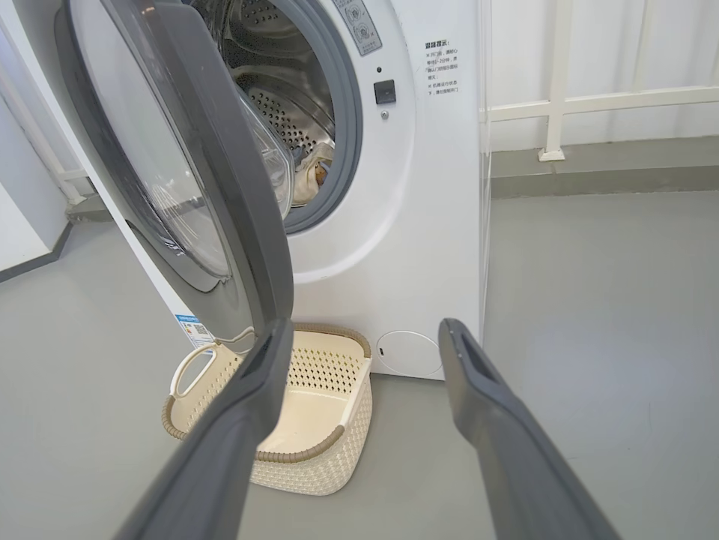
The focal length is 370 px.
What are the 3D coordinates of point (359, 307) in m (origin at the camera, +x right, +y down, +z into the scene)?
(0.001, 0.055, 0.538)

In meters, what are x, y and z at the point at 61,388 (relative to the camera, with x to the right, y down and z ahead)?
(-0.649, 0.257, 0.772)

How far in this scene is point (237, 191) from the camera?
20.1 centimetres

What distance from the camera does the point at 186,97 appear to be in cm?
17.9

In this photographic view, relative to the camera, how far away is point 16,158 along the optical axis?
135.8cm

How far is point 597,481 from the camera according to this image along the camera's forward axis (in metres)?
0.427

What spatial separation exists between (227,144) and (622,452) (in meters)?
0.556

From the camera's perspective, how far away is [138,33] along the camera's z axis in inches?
6.74

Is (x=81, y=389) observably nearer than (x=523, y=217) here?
Yes

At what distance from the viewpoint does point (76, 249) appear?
1.549 m

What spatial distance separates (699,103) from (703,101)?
5.0cm

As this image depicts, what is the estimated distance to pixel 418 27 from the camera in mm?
325

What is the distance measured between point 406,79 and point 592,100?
98.0 cm

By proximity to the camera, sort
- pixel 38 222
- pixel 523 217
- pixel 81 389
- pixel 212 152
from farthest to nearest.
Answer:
pixel 38 222 > pixel 523 217 > pixel 81 389 > pixel 212 152

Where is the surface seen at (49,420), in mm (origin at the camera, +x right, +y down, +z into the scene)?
(-607, 295, 692)

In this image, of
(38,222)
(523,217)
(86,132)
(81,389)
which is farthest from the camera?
(38,222)

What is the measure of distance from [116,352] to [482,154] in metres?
0.893

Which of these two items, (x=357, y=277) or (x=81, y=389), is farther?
(x=81, y=389)

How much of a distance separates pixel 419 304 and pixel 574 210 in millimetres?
747

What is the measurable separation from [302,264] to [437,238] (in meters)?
0.206

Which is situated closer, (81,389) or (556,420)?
(556,420)

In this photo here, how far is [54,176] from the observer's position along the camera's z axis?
1550 millimetres

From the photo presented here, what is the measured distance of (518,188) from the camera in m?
1.117
